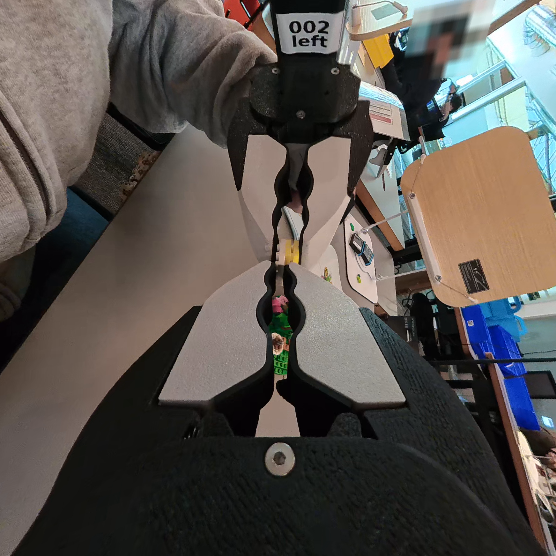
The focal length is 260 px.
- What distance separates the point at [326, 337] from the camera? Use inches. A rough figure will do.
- It's roughly 3 inches from the lens.
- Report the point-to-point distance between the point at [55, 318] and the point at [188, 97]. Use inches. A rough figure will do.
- That's roughly 9 inches.
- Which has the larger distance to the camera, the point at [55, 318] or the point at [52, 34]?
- Looks like the point at [55, 318].
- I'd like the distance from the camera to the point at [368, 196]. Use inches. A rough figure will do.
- It's roughly 29 inches from the lens.
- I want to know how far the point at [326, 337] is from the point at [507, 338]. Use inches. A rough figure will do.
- The distance is about 92 inches.
